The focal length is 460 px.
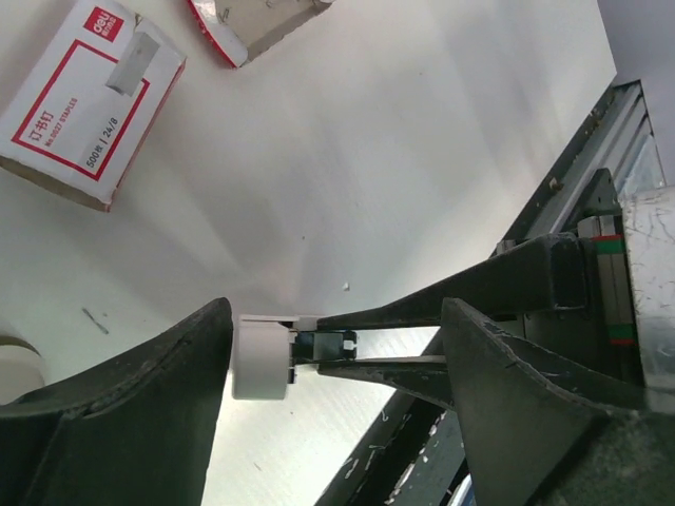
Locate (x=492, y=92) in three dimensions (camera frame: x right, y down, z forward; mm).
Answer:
(121, -126, 354)

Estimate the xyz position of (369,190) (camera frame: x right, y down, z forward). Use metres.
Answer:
(0.018, -0.036, 0.259)

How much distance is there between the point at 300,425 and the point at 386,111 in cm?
18.3

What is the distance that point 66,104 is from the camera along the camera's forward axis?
0.487 feet

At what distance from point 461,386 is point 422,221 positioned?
0.572 feet

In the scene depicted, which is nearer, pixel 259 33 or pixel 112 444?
pixel 112 444

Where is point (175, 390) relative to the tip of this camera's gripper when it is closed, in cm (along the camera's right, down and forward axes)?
(-3.5, 1.1, -5.2)

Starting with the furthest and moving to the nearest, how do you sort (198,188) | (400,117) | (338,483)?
(400,117) → (338,483) → (198,188)

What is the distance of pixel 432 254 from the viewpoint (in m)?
0.293

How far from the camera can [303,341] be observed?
19.5cm

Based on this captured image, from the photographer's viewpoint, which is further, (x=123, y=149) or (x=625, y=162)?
(x=625, y=162)

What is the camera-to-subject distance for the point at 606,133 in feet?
1.684

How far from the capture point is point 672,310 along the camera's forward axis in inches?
2.87

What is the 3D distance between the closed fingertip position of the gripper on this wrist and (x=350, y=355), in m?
0.058

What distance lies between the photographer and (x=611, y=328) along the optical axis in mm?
123

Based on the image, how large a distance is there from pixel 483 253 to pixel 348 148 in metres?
0.142

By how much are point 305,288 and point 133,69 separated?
0.119 m

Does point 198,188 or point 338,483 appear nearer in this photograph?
point 198,188

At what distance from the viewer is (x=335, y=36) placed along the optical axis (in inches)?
9.86

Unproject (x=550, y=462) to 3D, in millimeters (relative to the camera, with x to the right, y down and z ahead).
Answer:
(34, 34, 72)

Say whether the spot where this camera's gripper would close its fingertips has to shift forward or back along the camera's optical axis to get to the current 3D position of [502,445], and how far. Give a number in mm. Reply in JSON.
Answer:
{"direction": "back", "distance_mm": 56}

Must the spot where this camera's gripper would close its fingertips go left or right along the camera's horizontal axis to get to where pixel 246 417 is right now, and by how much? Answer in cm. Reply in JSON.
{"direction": "left", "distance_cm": 4.0}

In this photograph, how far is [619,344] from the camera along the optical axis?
0.123 m

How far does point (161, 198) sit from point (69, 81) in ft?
0.167

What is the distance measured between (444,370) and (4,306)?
15.0 cm

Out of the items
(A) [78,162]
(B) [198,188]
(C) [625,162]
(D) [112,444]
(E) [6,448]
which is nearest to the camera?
(E) [6,448]

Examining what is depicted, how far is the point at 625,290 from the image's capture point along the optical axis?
0.405 feet
